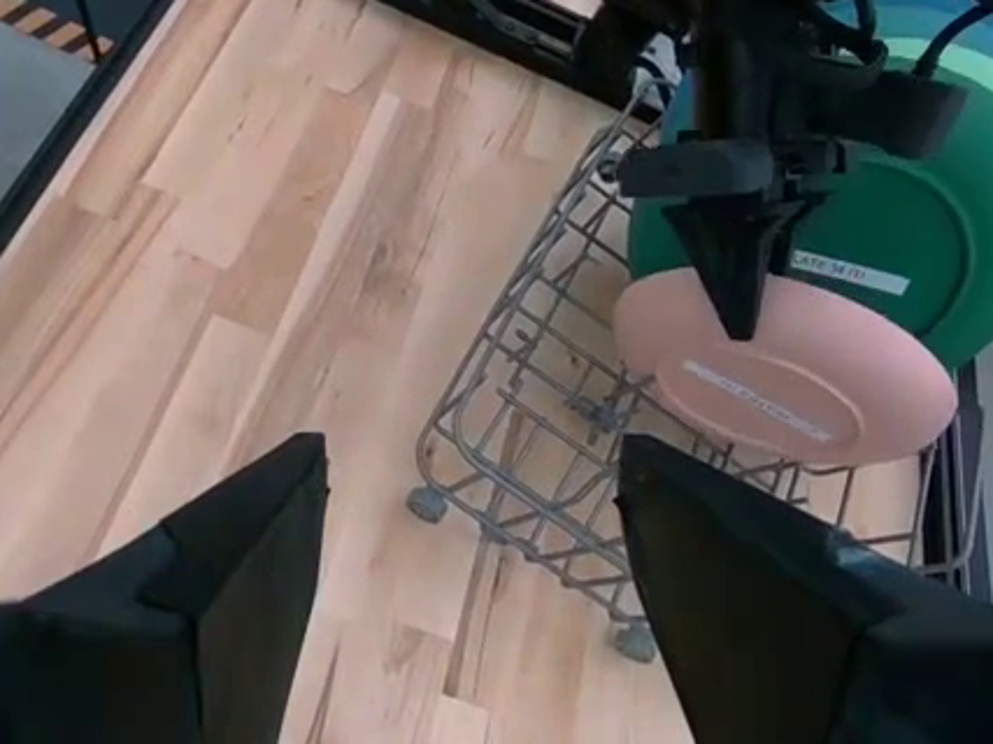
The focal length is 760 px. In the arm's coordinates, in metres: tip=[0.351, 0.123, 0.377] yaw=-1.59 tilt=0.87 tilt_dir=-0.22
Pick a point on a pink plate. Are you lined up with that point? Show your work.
Pink plate: at (822, 394)
Spot straight below the gripper: (271, 659)
Offset right in the picture ≈ 0.266 m
Offset up in the picture ≈ 0.120 m
Picture right, in the arm's axes = (cos(yaw), sin(yaw)) = (cos(-1.59), sin(-1.59)) = (-0.019, -1.000)
Picture up, in the arm's axes = (-sin(yaw), cos(yaw)) = (1.000, -0.019)
Move = offset right * picture right + offset up * picture up = 0.266 * (-0.019, -1.000) + 0.120 * (1.000, -0.019) = (0.115, -0.268) m
New position = tip + move = (0.351, 0.123) + (0.115, -0.268) = (0.466, -0.145) m
Distance to move = sqrt(0.115^2 + (-0.268)^2) = 0.292 m
Lined up (within 0.02 m)? 0.292 >= 0.02, so no
